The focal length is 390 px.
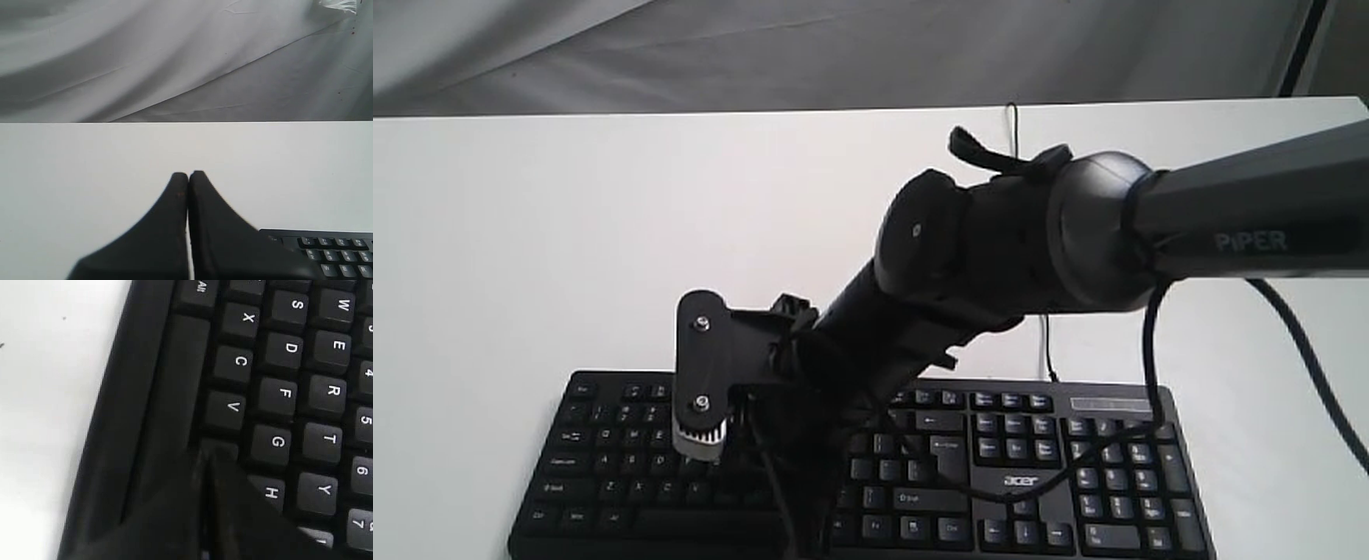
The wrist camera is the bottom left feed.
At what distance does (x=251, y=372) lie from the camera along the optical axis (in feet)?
0.493

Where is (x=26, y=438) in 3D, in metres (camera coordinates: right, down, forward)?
(-0.064, 0.007, 0.159)

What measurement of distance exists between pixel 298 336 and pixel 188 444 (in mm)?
63

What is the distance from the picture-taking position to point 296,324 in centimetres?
15.1

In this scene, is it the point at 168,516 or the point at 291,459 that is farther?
the point at 291,459

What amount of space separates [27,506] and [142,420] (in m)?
0.056

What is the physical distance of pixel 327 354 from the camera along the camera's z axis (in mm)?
149

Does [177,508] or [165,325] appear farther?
[165,325]

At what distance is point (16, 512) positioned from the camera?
0.155m

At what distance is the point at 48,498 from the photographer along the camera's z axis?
0.511ft

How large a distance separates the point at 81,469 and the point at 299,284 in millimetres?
114

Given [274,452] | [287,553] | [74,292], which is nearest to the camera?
[287,553]

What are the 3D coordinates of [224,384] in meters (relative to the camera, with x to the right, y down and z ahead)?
(0.015, -0.014, 0.148)

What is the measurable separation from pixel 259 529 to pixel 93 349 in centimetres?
11.8

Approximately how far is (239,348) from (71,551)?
9.6cm

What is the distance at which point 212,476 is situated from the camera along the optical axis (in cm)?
9.8

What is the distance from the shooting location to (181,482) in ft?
0.307

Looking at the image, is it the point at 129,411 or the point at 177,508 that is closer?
the point at 177,508

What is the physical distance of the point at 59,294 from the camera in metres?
0.169

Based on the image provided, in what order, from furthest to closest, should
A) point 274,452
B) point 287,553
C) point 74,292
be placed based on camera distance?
point 74,292
point 274,452
point 287,553

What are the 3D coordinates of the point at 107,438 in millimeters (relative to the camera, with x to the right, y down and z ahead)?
(-29, 7, 148)

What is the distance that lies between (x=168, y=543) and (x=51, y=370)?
0.119 meters

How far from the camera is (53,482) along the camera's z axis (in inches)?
6.17
